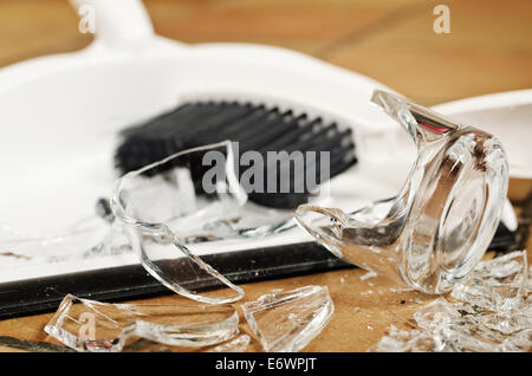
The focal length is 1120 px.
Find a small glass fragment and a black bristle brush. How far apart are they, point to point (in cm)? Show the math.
Small glass fragment: pixel (140, 325), depth ≈ 39.3 cm
Black bristle brush: pixel (247, 135), depth ≈ 56.7 cm
Gap across the image ≈ 8.3 cm
Depth gap = 56.7 − 39.3 = 17.4 cm
Straight-line distance = √(gap across the image² + depth gap²) = √(8.3² + 17.4²) = 19.3 cm
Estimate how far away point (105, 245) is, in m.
0.45
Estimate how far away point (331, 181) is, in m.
0.54
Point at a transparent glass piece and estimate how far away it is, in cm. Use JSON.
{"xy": [423, 205], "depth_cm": 39.7}
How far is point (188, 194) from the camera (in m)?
0.50
